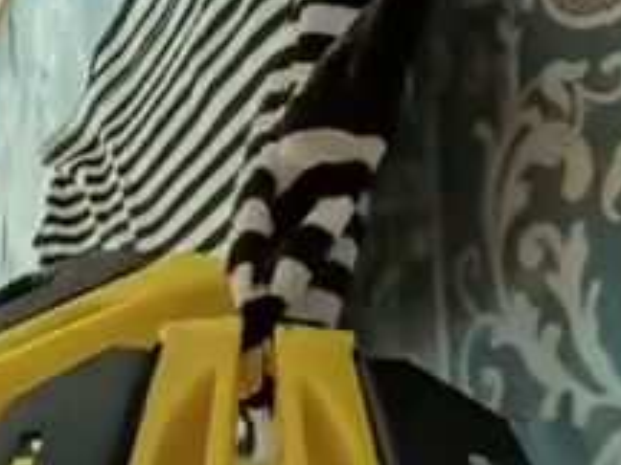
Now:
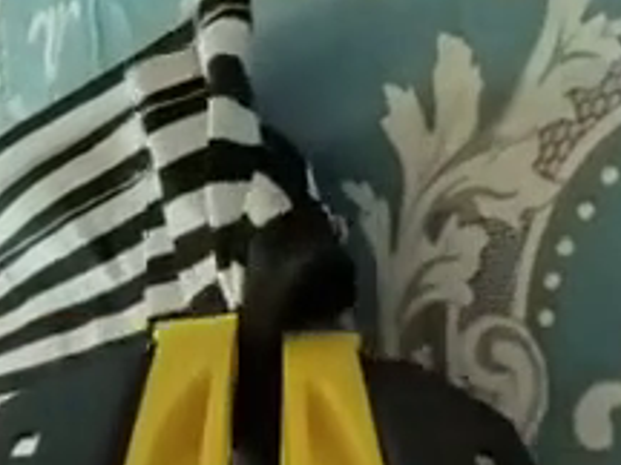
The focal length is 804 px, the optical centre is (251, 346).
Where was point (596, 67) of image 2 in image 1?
out of view
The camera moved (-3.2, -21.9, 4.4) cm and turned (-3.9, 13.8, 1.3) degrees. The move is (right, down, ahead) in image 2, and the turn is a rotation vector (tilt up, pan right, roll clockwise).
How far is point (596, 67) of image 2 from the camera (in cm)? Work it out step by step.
Same point in image 1: out of view, so can't triangulate
Depth by eye: about 15.6 cm
